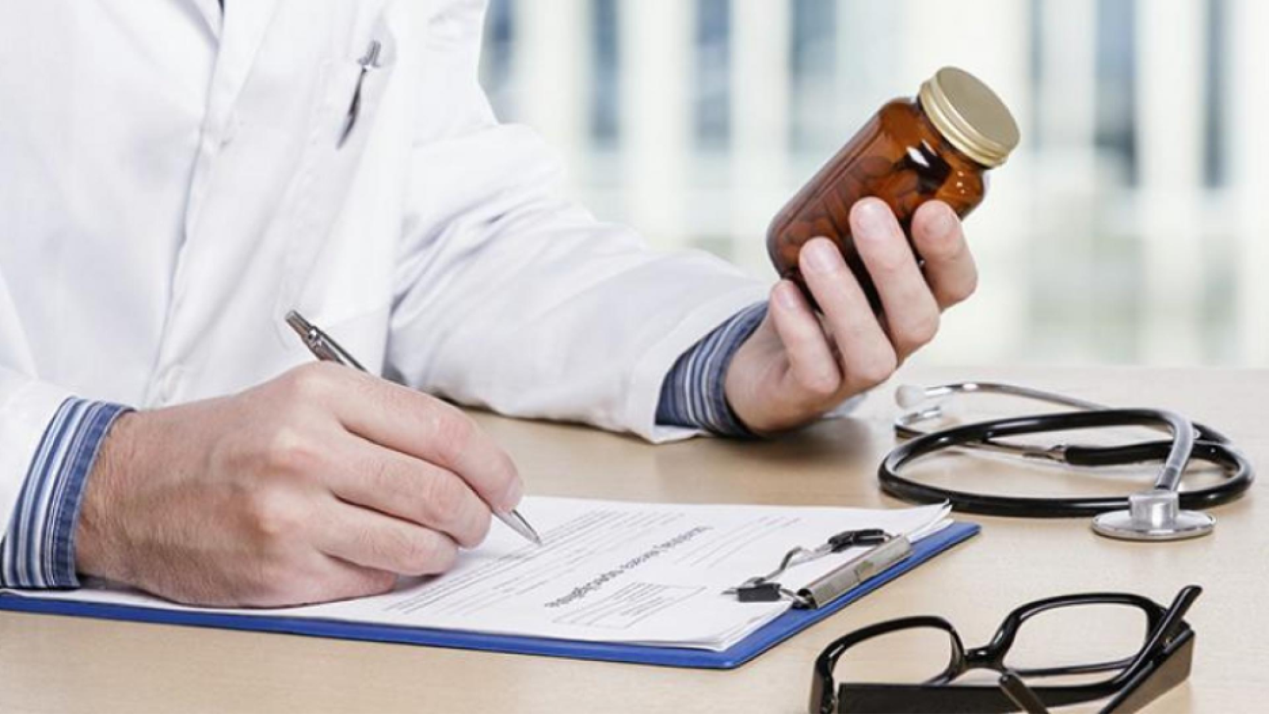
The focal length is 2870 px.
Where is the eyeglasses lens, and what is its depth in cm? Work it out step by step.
Location: (1078, 640)
Endpoints: (1005, 654), (1146, 627)
Size in the image = sqrt((1146 - 1005)**2 + (654 - 627)**2) = 144 px
Real size ~ 5.4 cm
Distance from the camera = focal length * real size / size in the image = 2870 * 5.4 / 144 = 107.6 cm
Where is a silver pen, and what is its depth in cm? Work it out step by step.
Location: (343, 356)
Endpoints: (287, 313), (540, 544)
Size in the image = sqrt((540 - 287)**2 + (544 - 313)**2) = 343 px
Real size ~ 14.7 cm
Distance from the camera = focal length * real size / size in the image = 2870 * 14.7 / 343 = 123.0 cm
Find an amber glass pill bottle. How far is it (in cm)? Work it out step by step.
Location: (901, 166)
Endpoints: (772, 256), (1000, 100)
Size in the image = sqrt((1000 - 772)**2 + (256 - 100)**2) = 276 px
Real size ~ 12.3 cm
Distance from the camera = focal length * real size / size in the image = 2870 * 12.3 / 276 = 127.9 cm
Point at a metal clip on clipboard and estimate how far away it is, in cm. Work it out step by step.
Location: (833, 578)
Endpoints: (725, 594), (910, 541)
Size in the image = sqrt((910 - 725)**2 + (594 - 541)**2) = 192 px
Real size ~ 7.6 cm
Distance from the camera = focal length * real size / size in the image = 2870 * 7.6 / 192 = 113.6 cm
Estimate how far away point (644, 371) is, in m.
1.479
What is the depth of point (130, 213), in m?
1.492
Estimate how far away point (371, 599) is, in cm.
113.6
